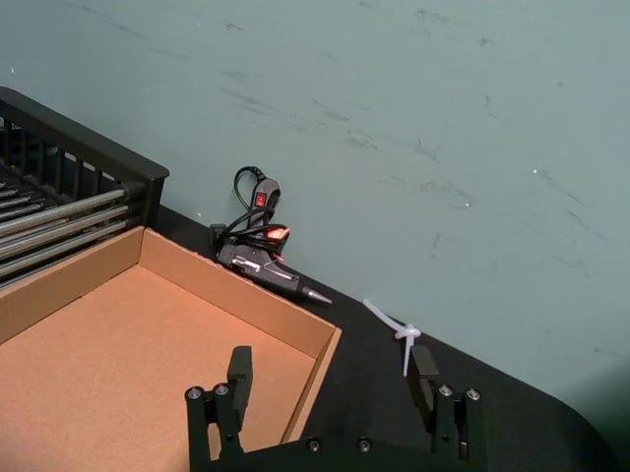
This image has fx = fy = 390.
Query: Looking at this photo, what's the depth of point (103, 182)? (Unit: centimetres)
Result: 35.6 cm
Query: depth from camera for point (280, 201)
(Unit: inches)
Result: 16.6 in
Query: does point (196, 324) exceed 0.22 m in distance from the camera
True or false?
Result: True
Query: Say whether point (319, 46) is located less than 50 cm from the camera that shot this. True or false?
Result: True
